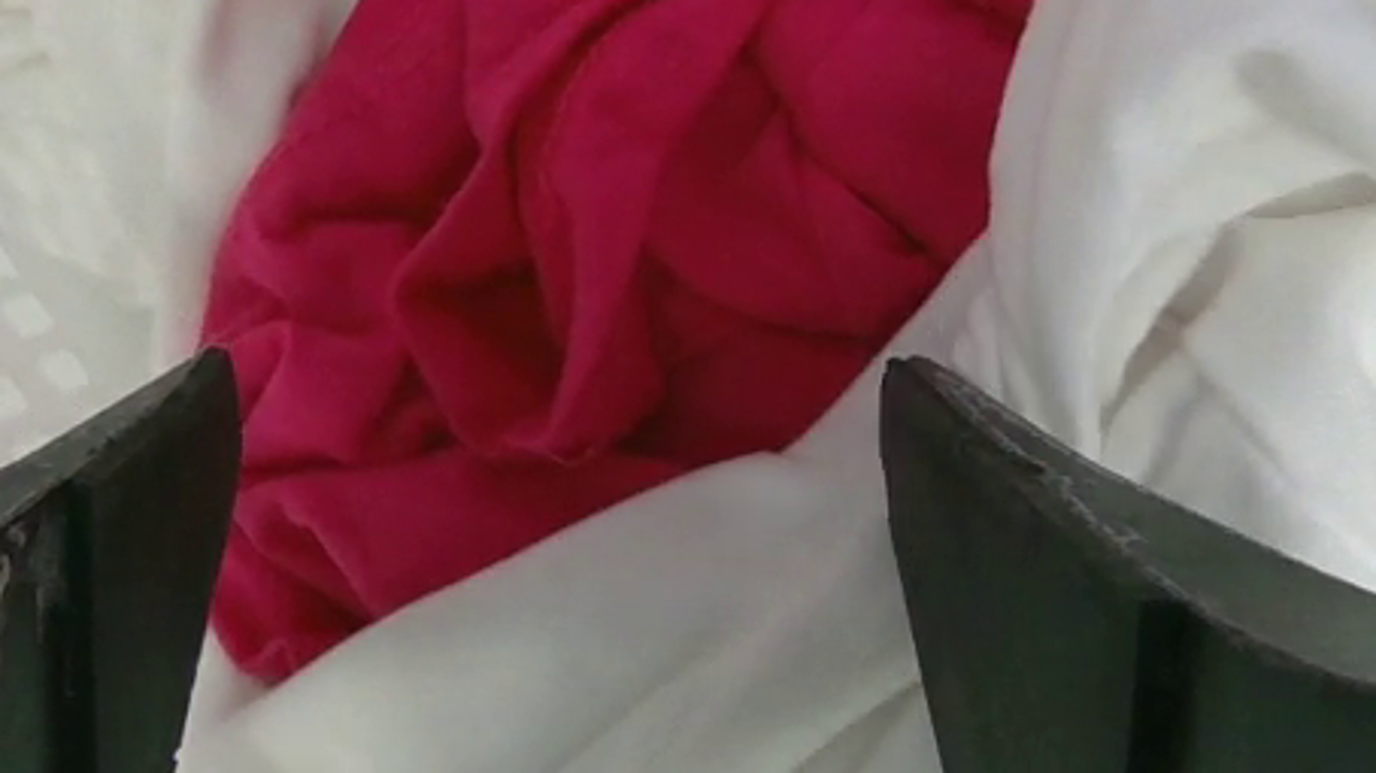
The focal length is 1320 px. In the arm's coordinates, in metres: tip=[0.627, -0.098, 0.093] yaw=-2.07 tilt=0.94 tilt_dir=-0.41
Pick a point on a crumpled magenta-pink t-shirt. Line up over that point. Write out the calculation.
Crumpled magenta-pink t-shirt: pixel (671, 101)
Where the gripper would land: (575, 371)
Error right in the picture ≈ 0.012 m
Error up in the picture ≈ 0.035 m
Picture right, in the arm's axes = (cos(yaw), sin(yaw)) = (cos(-2.07), sin(-2.07)) = (-0.479, -0.878)
Picture up, in the arm's axes = (-sin(yaw), cos(yaw)) = (0.878, -0.479)
Move = error right × picture right + error up × picture up = 0.012 × (-0.479, -0.878) + 0.035 × (0.878, -0.479) = (0.025, -0.027) m
Goal = tip + move = (0.627, -0.098) + (0.025, -0.027) = (0.652, -0.125) m
Distance to move = √(0.025² + (-0.027)²) = 0.037 m
Lined up before moving (within 0.02 m)? 0.037 ≥ 0.02, so no
